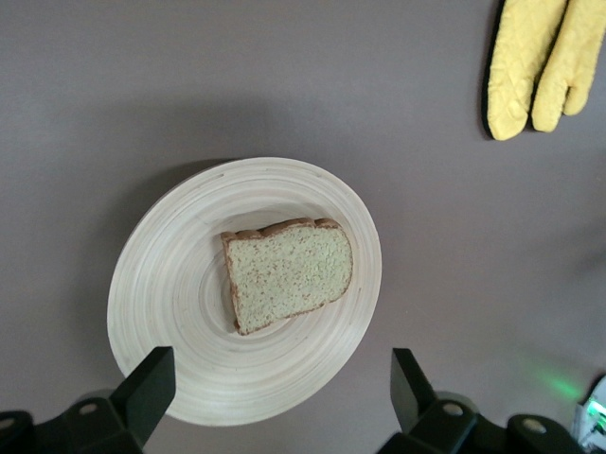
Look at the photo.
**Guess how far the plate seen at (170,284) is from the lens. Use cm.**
Roughly 35 cm

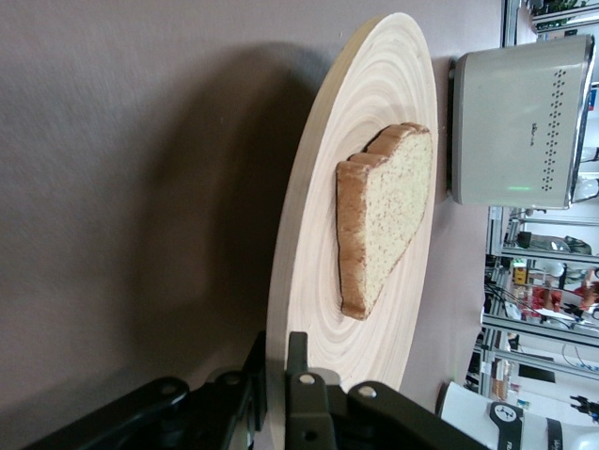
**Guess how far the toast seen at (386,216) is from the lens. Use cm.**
Roughly 24 cm

